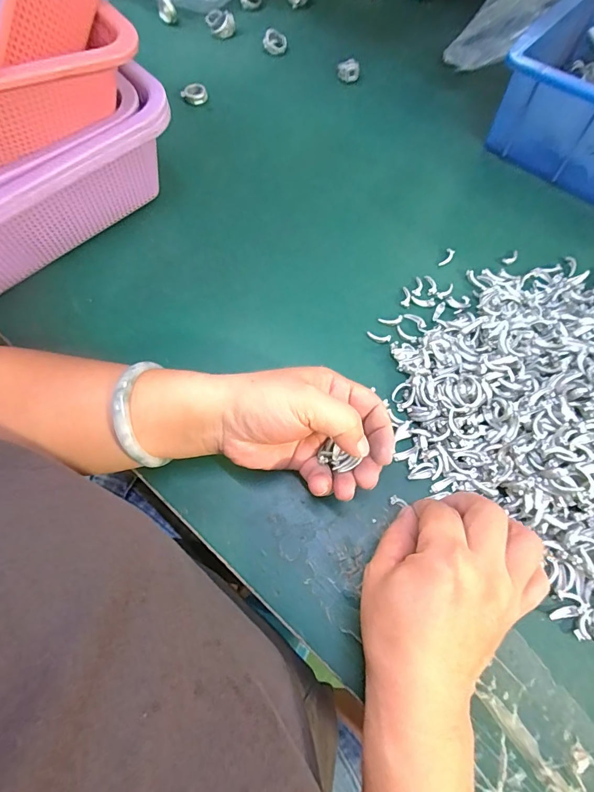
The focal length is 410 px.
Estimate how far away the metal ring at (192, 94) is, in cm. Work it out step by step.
Endpoints: (179, 94), (208, 94)
True size ≈ 3.2 cm
Size in pixels = 208 - 179 = 29 px
Distance = focal length · true size / size in pixels = 410 · 3.2 / 29 = 45.2 cm
